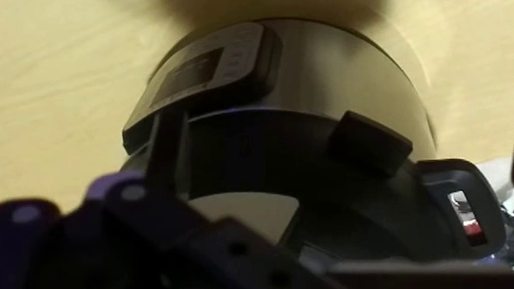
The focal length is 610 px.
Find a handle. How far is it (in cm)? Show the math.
Pixel: (450, 176)
Edge pixels: (443, 214), (491, 187)
Apparent span = sqrt((491 - 443)^2 + (214 - 187)^2) = 55 px
Actual span ≈ 3.6 cm
Distance = focal length * actual span / apparent span = 610 * 3.6 / 55 = 39.9 cm
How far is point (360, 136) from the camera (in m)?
0.36
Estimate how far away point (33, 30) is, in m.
0.64
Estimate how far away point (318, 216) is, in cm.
35.1
